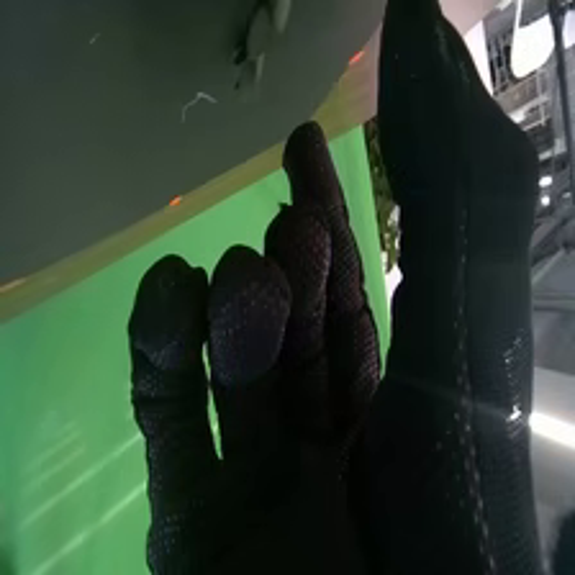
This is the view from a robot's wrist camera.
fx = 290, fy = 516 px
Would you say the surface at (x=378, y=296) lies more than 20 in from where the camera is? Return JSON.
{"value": true}
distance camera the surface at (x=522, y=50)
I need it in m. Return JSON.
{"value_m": 1.889}
